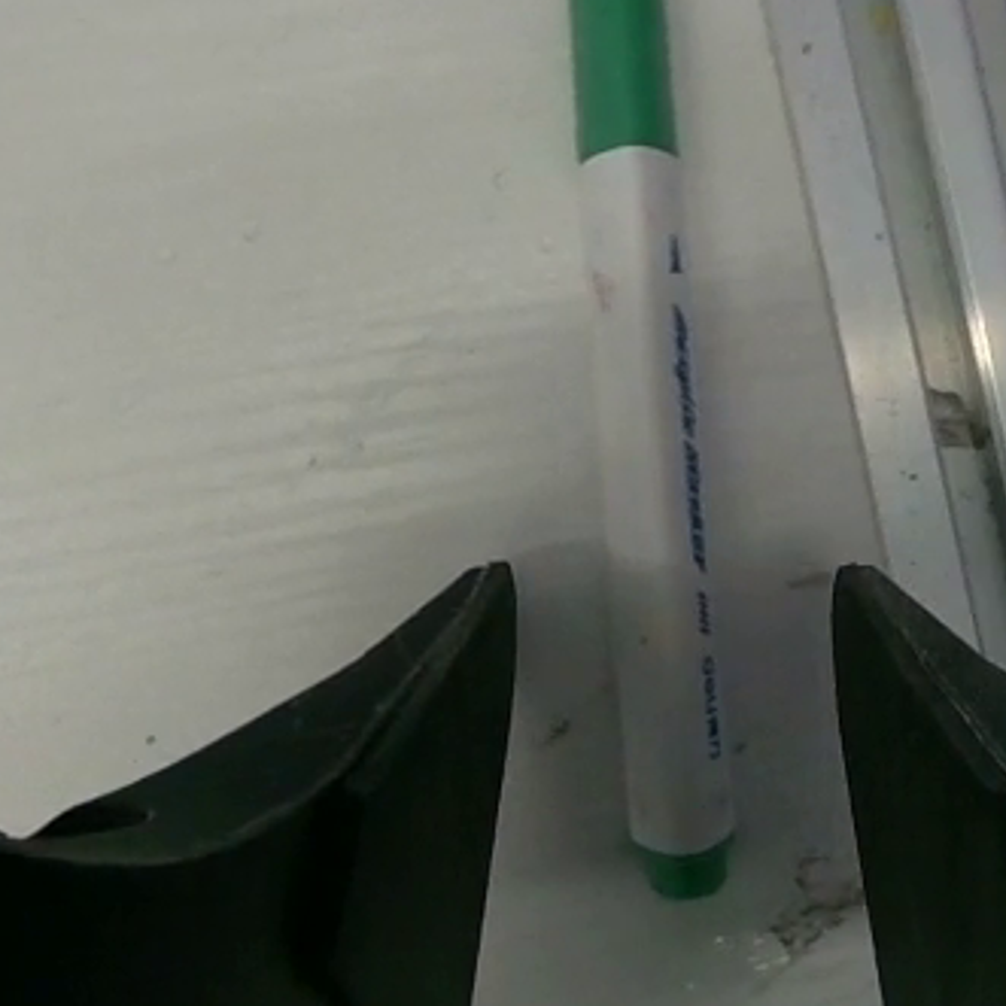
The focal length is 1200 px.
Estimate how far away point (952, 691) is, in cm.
9.9
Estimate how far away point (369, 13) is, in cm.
15.9
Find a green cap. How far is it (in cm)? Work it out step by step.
Pixel: (618, 34)
Endpoints: (573, 37), (664, 31)
Apparent size = √((664 − 573)² + (37 − 31)²) = 91 px
True size ≈ 1.2 cm
Distance = focal length × true size / apparent size = 1200 × 1.2 / 91 = 15.8 cm
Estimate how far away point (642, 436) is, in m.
0.152
